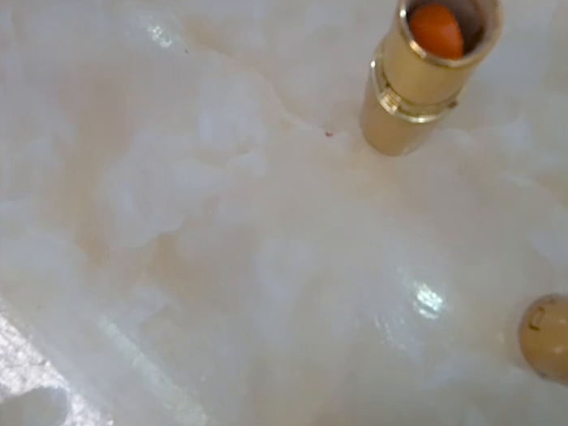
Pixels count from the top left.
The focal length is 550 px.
What is the depth value of point (279, 54)?
1: 28 cm
2: 15 cm
Answer: 2
camera to point (469, 175) distance pls
1: 24 cm
2: 14 cm
Answer: 2
Point (530, 90) — depth?
1: 14 cm
2: 10 cm
Answer: 1
Depth reading at point (6, 194)?
1: 7 cm
2: 56 cm
3: 29 cm
4: 15 cm
Answer: 4
So how far is point (469, 175) from point (283, 157)?
1: 1 cm
2: 5 cm
3: 10 cm
4: 2 cm
Answer: 2
Point (6, 194) to point (530, 90), how far?
1: 9 cm
2: 5 cm
3: 14 cm
Answer: 3
What's the camera depth reading for point (91, 367)?
1: 14 cm
2: 4 cm
3: 7 cm
4: 26 cm
Answer: 1
